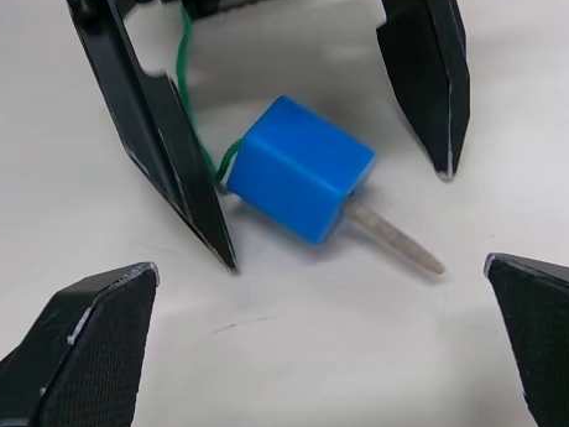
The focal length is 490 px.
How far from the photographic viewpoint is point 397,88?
157 mm

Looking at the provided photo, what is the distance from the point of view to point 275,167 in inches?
4.78

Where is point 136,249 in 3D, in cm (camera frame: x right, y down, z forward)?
(-4.1, 1.0, 13.1)

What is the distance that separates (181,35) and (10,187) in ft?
0.25

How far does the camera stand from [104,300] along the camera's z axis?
2.89 inches

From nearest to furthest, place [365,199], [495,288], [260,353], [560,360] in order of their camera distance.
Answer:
[560,360], [495,288], [260,353], [365,199]

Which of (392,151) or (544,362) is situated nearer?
(544,362)

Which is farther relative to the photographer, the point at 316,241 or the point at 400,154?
the point at 400,154

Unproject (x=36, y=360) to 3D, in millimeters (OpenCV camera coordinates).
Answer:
(-32, 19, 61)

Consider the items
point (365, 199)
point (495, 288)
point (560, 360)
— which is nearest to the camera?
point (560, 360)

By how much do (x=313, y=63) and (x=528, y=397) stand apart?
0.398ft

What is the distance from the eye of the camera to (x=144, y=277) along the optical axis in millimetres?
94

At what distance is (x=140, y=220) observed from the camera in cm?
13.5

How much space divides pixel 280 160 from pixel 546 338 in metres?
0.07

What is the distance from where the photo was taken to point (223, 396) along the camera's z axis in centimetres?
11.3

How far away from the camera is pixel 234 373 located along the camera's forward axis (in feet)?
0.38

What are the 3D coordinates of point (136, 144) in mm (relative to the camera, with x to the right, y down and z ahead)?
(-36, -17, 116)

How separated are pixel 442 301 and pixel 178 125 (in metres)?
0.08

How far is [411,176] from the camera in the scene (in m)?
0.15

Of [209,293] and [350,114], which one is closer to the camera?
[209,293]

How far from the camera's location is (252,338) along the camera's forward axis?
12.2cm

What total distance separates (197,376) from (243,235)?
0.133ft

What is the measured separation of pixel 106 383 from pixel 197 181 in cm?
5.9
